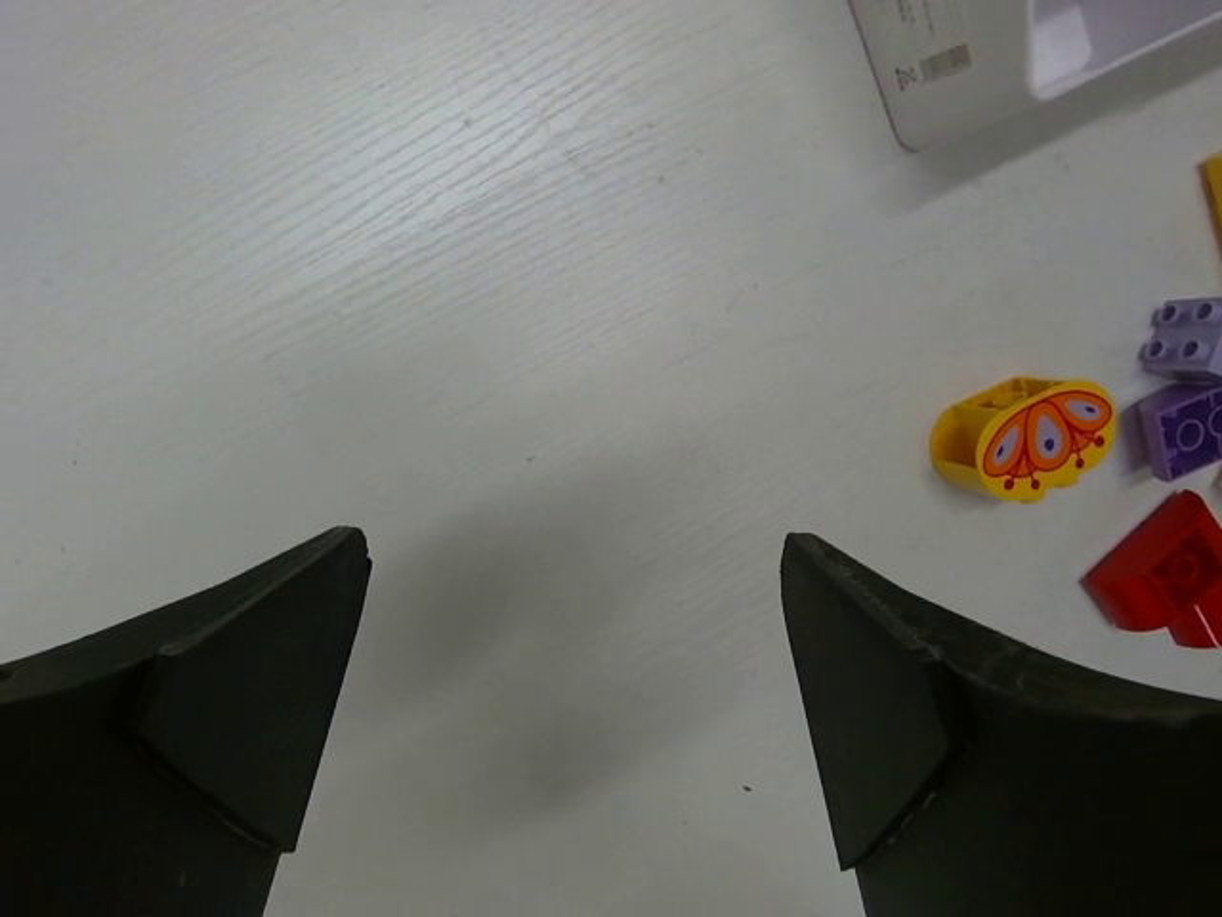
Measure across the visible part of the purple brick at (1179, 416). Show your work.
True size: about 3.9 cm
Edges: (1179, 384), (1179, 476)
Size in pixels = 476 - 384 = 92 px
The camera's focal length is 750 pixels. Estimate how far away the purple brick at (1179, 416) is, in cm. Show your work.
Depth = focal length * true size / size in pixels = 750 * 3.9 / 92 = 31.8 cm
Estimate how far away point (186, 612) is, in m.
0.099
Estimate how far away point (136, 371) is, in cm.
26.1
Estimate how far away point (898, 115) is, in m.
0.283
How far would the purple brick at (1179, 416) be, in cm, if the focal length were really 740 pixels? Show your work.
Depth = focal length * true size / size in pixels = 740 * 3.9 / 92 = 31.4 cm
